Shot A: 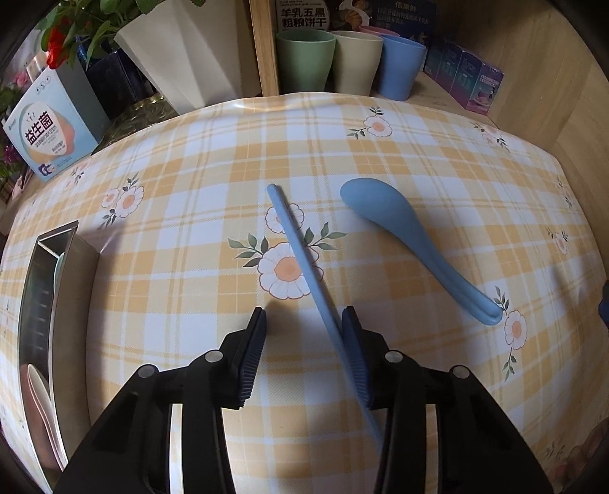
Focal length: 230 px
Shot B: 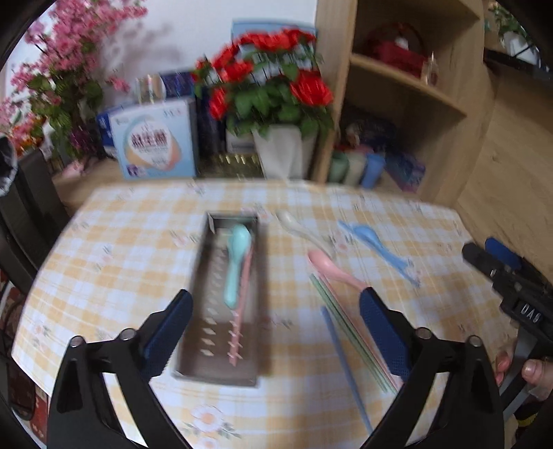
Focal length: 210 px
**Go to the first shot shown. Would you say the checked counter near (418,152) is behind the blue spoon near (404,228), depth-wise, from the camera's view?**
Yes.

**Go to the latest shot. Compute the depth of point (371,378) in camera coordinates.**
Roughly 21.8 cm.

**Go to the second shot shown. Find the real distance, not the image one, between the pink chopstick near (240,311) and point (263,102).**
Roughly 34.1 cm.

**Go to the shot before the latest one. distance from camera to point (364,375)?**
Roughly 7.1 cm.

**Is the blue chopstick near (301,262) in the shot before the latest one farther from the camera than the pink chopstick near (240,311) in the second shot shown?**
No.

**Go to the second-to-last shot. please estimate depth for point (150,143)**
Roughly 21.3 cm.

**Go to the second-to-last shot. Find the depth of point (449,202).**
Roughly 16.6 cm.

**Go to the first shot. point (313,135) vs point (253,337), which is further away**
Point (313,135).

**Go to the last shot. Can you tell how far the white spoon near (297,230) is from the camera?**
Roughly 41.7 cm.

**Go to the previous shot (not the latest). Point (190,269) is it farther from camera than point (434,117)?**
No.

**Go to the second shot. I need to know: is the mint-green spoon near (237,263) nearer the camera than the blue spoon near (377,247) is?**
Yes.

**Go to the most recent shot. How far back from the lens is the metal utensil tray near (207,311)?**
Roughly 28.2 cm.

